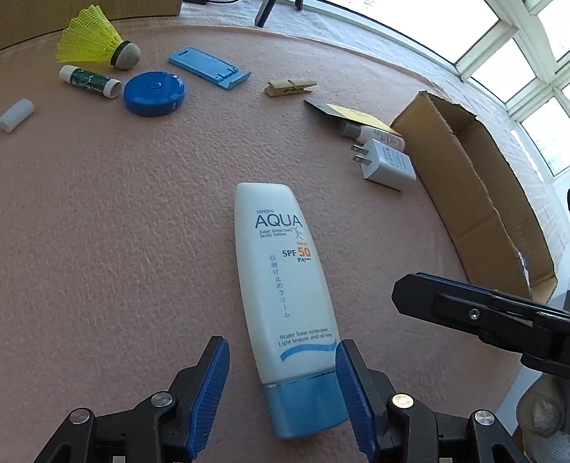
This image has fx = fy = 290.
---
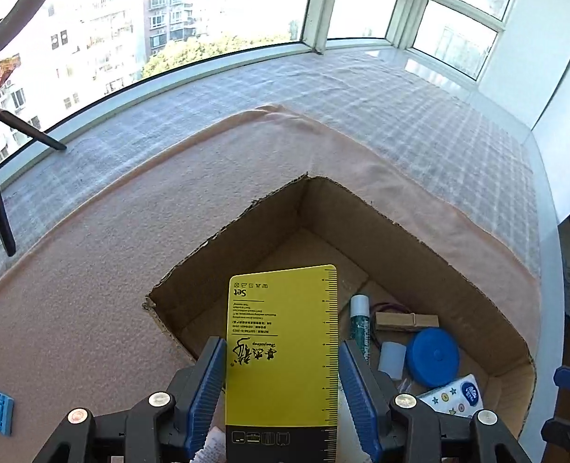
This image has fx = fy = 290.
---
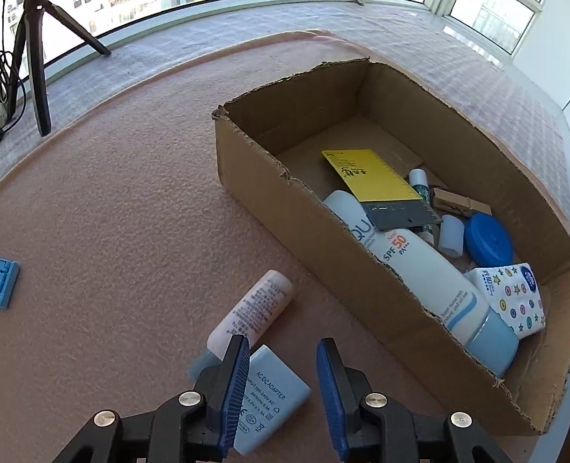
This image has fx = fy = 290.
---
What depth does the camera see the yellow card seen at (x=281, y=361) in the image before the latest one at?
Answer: 11.1 centimetres
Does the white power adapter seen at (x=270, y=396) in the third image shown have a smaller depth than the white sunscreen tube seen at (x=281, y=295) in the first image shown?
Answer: Yes
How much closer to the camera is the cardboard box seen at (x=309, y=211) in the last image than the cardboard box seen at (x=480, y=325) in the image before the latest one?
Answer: 6.5 centimetres
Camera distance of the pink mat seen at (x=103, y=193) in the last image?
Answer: 18.7 centimetres
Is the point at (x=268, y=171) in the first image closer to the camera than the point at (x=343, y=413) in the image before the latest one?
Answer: No
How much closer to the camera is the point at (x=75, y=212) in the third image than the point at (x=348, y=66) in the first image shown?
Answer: 18.6 centimetres
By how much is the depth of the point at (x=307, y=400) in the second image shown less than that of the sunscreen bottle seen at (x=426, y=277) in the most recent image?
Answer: 3.0 centimetres
